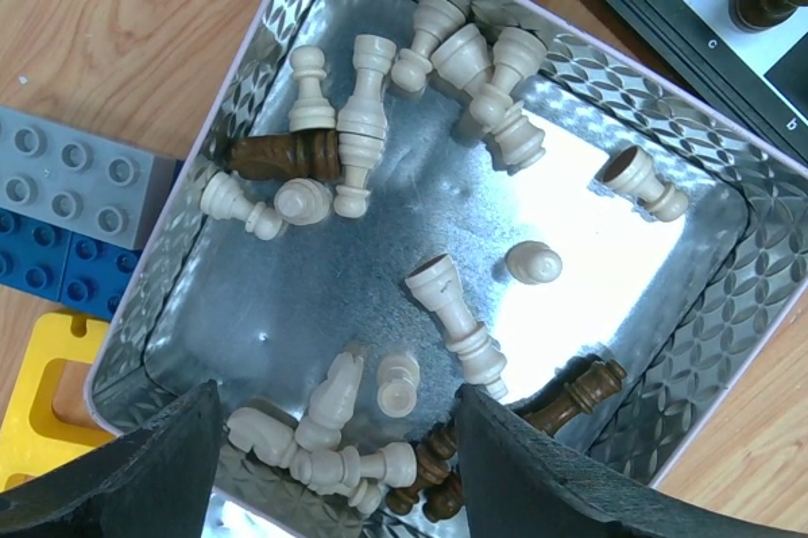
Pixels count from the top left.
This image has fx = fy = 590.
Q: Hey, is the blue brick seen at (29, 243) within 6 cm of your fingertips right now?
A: nope
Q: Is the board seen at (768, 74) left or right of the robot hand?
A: right
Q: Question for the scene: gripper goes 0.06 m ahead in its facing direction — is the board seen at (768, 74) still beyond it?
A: yep
